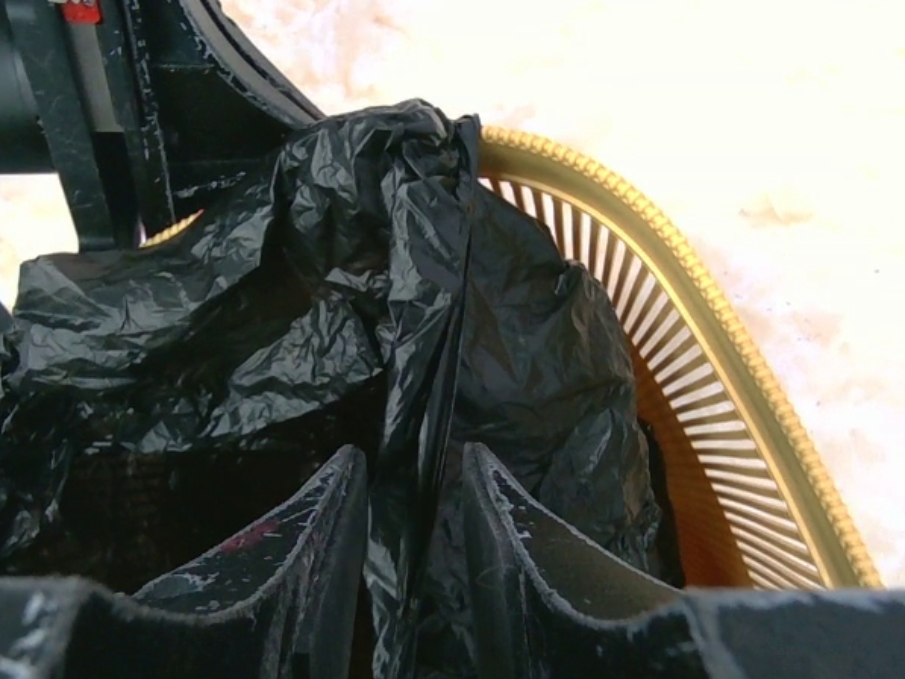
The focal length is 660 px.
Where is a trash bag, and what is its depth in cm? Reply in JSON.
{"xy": [366, 312], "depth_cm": 19.1}
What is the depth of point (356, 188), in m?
0.164
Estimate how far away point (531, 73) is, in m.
0.477
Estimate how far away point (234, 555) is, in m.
0.085
